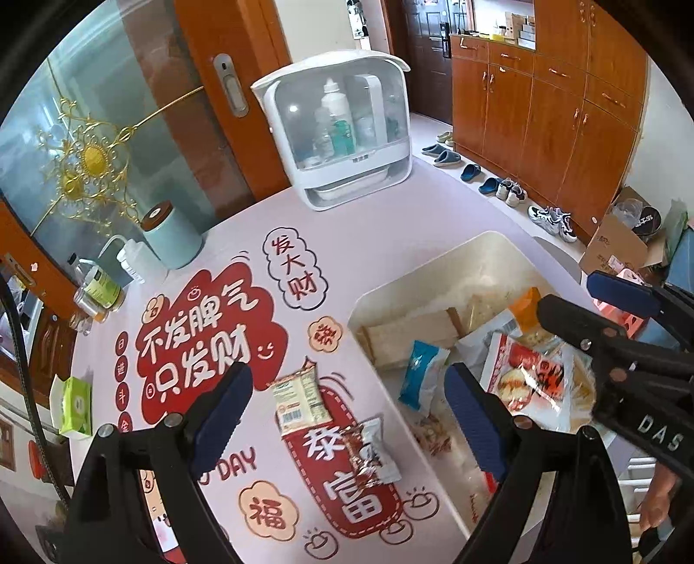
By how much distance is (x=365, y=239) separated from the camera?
1.476 ft

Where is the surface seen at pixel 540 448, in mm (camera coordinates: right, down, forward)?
(59, 47, 54)

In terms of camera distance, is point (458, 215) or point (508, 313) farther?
point (458, 215)

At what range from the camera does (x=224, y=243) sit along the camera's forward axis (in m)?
0.52

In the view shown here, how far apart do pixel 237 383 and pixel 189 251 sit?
20.20 inches

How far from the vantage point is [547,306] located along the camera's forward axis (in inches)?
4.06

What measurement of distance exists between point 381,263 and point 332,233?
0.384ft

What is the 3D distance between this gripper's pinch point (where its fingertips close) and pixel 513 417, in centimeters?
8.4

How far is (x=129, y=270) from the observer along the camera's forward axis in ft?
1.53

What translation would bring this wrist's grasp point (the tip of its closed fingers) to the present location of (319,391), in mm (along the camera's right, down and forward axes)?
(-32, 87, 189)

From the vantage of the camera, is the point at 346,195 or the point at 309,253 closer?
the point at 309,253

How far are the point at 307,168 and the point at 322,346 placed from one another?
291 millimetres

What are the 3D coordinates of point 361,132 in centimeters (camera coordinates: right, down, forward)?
(2.9, -29.2, 42.0)

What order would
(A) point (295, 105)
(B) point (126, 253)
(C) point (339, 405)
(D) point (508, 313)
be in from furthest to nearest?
(B) point (126, 253)
(A) point (295, 105)
(C) point (339, 405)
(D) point (508, 313)

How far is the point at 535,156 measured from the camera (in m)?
1.18

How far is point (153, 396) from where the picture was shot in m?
0.34

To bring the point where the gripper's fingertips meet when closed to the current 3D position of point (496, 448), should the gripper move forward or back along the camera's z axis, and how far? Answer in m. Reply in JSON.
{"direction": "back", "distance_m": 0.068}

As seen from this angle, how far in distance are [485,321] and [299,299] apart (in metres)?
0.27

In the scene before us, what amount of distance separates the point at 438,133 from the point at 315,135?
7.520ft

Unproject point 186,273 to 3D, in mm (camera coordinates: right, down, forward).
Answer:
(-338, -44, 496)

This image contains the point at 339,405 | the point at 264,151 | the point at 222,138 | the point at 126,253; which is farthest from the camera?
the point at 264,151

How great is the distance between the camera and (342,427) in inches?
11.34

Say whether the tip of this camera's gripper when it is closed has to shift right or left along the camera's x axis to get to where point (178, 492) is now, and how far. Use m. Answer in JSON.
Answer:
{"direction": "left", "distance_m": 0.042}

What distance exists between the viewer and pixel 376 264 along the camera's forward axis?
41.5cm

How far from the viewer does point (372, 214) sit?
0.48 m

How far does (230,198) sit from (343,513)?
667 millimetres

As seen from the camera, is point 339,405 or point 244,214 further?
point 244,214
